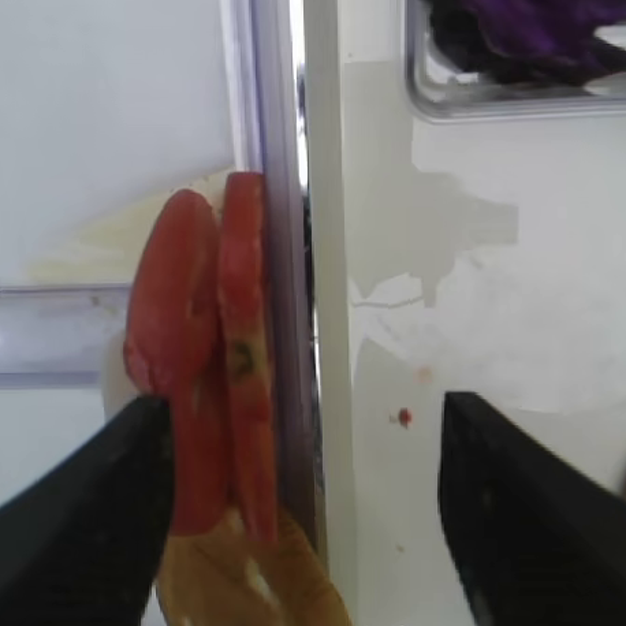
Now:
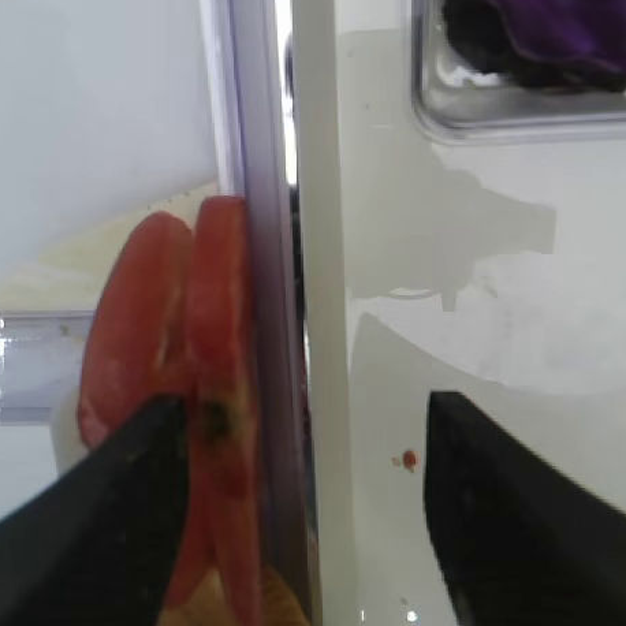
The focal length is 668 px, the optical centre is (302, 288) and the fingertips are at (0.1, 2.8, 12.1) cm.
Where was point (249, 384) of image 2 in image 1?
[266, 336]
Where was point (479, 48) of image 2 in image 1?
[460, 49]
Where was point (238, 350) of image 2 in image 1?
[260, 298]
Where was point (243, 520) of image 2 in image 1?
[265, 446]
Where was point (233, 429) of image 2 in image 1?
[256, 366]
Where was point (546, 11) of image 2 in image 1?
[513, 15]
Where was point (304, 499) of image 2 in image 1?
[311, 447]
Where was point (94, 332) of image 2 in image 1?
[137, 284]
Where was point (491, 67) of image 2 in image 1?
[471, 66]
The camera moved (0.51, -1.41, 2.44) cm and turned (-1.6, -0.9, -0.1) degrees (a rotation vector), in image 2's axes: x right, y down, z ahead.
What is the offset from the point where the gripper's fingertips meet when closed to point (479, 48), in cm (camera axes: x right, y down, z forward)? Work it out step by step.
Match in image 1: (460, 49)
Lens distortion: small
With the camera's turn undone = (460, 49) rotated by (1.6, 0.9, 0.1) degrees = (473, 27)
Disparity in y = 27 - 48 = -21 px
Pixels from centre = 27 - 288 = -261 px
Depth = (focal length · move down - pixels from centre · move ahead) / disparity = (668 · (-1.41) - (-261) · 2.44) / (-21) = (-941.88 - (-636.84)) / (-21) = -305.04 / (-21) = 14.5 cm
Right of the camera = (x - centre x) · depth / focal length = (479 - 302) · 14.5 / 668 = 3.8 cm
Down from the camera = (y - centre y) · depth / focal length = (48 - 288) · 14.5 / 668 = -5.2 cm
Offset = (right, down, depth) - fingertips = (3.8, -5.2, 14.5) - (0.1, 2.8, 12.1) = (3.7, -8.0, 2.4) cm
Between the fingers? no
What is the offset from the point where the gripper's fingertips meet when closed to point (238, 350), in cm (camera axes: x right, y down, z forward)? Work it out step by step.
Match in image 1: (260, 298)
Lens distortion: small
With the camera's turn undone = (260, 298) rotated by (1.6, 0.9, 0.1) degrees = (271, 279)
Disparity in y = 279 - 350 = -71 px
Pixels from centre = 279 - 288 = -9 px
Depth = (focal length · move down - pixels from centre · move ahead) / disparity = (668 · (-1.41) - (-9) · 2.44) / (-71) = (-941.88 - (-21.96)) / (-71) = -919.92 / (-71) = 13.0 cm
Right of the camera = (x - centre x) · depth / focal length = (238 - 302) · 13.0 / 668 = -1.2 cm
Down from the camera = (y - centre y) · depth / focal length = (350 - 288) · 13.0 / 668 = 1.2 cm
Offset = (right, down, depth) - fingertips = (-1.2, 1.2, 13.0) - (0.1, 2.8, 12.1) = (-1.3, -1.6, 0.9) cm
Between the fingers? maybe
